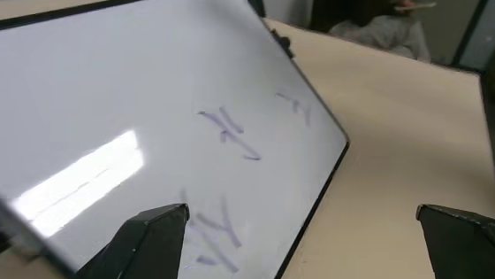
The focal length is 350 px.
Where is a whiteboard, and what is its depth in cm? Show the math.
Pixel: (166, 99)
Endpoints: (48, 20), (282, 264)
Apparent size = sqrt((282 - 48)^2 + (264 - 20)^2) = 338 px
Actual size: about 19.0 cm
Depth = focal length * actual size / apparent size = 350 * 19.0 / 338 = 19.7 cm
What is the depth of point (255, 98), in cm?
27.9
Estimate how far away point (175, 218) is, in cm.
9.3
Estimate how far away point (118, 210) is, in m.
0.17
